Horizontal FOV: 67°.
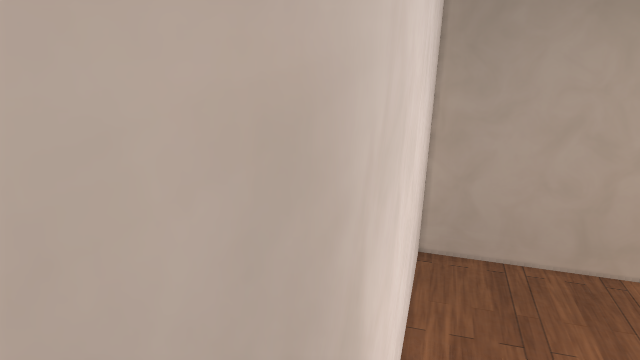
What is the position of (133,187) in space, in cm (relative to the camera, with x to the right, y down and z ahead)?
(-5.7, 0.2, 14.7)

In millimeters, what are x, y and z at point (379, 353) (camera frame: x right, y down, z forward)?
(143, 418, 1156)

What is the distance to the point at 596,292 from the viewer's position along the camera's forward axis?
346.1 cm

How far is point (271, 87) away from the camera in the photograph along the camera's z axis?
0.832ft

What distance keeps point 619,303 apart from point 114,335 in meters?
3.909

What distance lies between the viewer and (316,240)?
391 millimetres

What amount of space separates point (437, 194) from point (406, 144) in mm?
2685

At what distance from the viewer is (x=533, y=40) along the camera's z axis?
134.48 inches

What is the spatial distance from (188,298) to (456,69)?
3.678 m

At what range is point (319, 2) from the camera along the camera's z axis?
325mm

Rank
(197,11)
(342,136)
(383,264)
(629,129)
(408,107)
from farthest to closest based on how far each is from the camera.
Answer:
(629,129) → (408,107) → (383,264) → (342,136) → (197,11)

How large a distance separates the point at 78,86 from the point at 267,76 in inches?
5.25

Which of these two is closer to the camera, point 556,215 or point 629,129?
point 629,129

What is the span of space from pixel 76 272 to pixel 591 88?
153.01 inches

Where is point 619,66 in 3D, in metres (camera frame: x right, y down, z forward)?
(2.074, -0.786, 3.320)

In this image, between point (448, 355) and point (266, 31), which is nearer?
point (266, 31)

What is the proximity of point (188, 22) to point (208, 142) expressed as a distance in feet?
0.153

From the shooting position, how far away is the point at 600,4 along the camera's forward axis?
10.688 ft

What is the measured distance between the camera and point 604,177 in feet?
11.551

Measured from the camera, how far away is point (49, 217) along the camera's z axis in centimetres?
11.6

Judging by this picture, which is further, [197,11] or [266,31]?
[266,31]

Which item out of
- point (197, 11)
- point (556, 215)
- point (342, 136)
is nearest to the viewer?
point (197, 11)

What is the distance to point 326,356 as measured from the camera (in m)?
0.489
